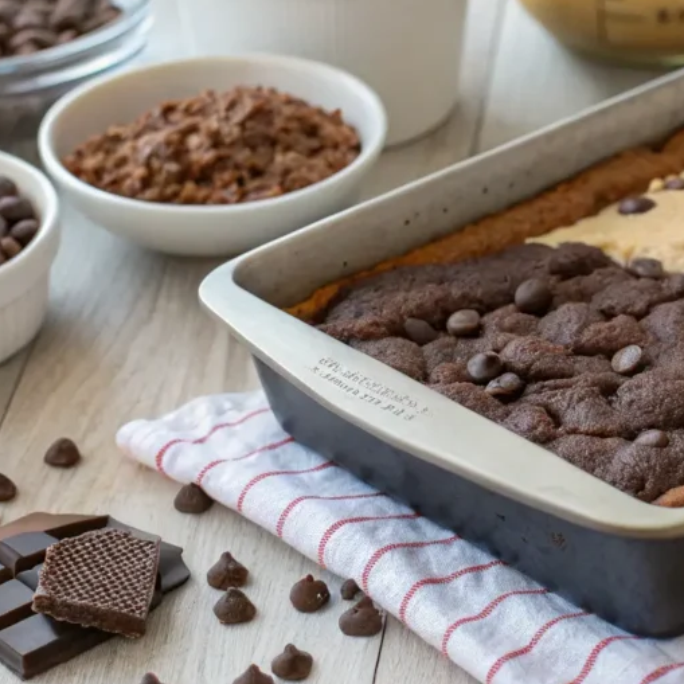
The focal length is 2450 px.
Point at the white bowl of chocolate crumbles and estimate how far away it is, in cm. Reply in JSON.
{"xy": [214, 151], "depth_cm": 83.7}
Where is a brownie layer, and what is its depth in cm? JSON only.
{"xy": [637, 175], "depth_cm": 83.3}
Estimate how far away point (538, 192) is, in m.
0.82
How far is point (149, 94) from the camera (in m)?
0.89
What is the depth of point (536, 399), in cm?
71.9
